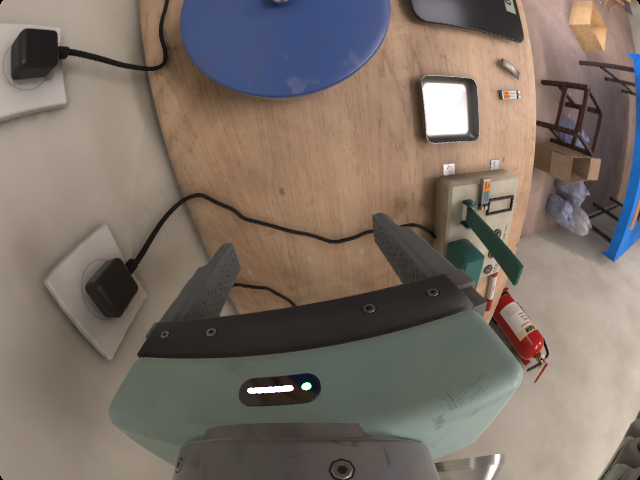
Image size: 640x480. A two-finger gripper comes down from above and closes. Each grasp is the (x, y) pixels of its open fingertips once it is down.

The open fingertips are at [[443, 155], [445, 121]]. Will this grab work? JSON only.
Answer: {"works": true}

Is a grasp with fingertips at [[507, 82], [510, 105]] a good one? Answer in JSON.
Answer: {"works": true}

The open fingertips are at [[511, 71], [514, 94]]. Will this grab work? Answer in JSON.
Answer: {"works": false, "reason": "finger_hits_object"}

